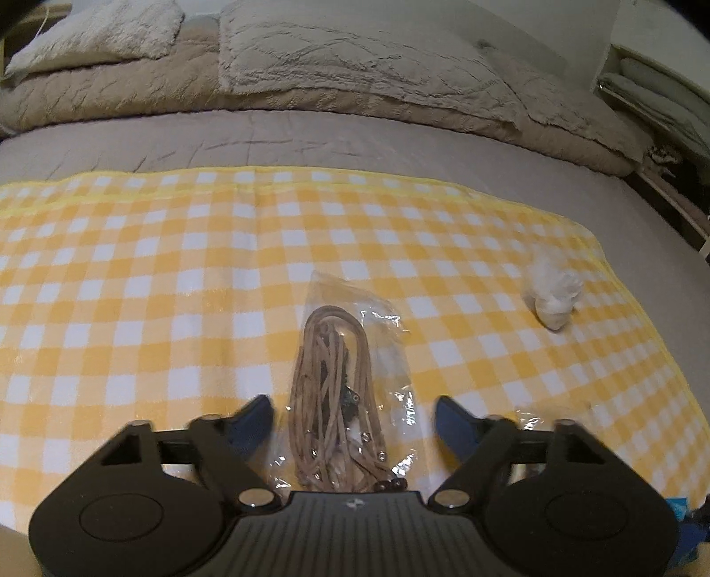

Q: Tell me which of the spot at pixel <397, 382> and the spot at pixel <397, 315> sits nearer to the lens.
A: The spot at pixel <397, 382>
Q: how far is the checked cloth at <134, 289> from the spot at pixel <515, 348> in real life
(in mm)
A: 267 mm
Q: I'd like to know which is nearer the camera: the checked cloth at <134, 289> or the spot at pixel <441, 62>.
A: The checked cloth at <134, 289>
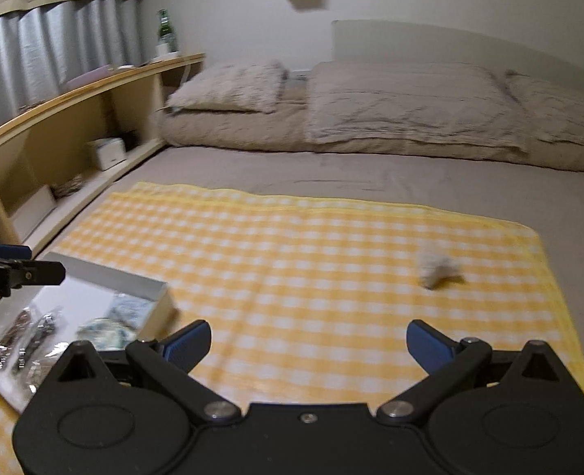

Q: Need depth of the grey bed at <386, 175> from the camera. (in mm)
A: 704 mm
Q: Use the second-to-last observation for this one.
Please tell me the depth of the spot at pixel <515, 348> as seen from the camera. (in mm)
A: 217 mm
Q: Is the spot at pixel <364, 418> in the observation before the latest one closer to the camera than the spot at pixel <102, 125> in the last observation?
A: Yes
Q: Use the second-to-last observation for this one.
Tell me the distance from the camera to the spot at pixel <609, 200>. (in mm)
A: 635 mm
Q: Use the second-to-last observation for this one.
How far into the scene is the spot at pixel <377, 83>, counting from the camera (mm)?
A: 513 mm
